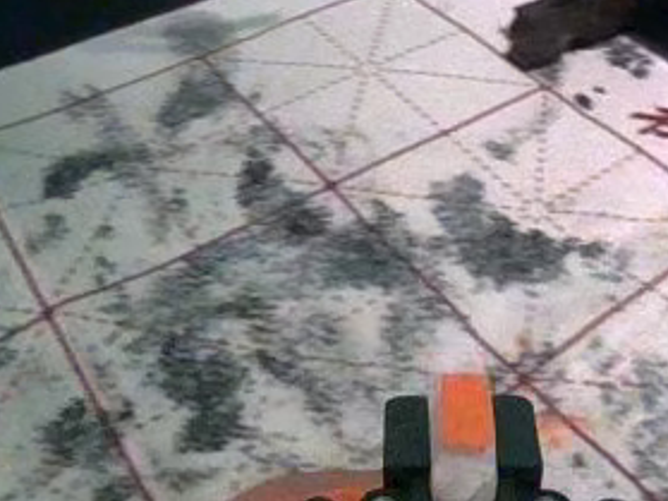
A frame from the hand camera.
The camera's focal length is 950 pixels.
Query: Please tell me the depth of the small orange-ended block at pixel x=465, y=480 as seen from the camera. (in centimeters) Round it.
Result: The camera is 15 centimeters from the small orange-ended block at pixel x=465, y=480.
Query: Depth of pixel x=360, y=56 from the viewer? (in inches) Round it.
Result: Somewhere near 15 inches.
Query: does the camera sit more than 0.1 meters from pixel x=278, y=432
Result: yep
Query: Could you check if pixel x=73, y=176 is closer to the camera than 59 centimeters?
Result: yep
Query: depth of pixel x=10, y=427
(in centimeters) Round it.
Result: Roughly 27 centimeters.
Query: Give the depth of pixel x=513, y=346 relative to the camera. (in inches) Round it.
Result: About 11 inches from the camera.
